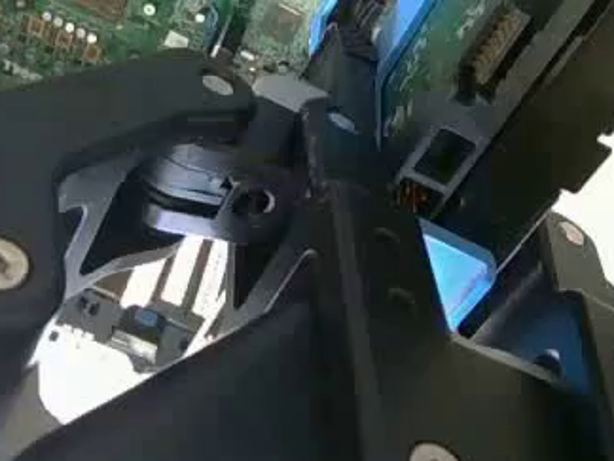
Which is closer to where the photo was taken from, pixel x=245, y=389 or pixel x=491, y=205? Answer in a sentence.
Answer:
It's pixel x=245, y=389.
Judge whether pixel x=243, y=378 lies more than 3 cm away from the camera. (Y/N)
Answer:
Y
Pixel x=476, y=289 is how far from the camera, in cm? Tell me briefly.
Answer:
Somewhere near 12.7 cm.
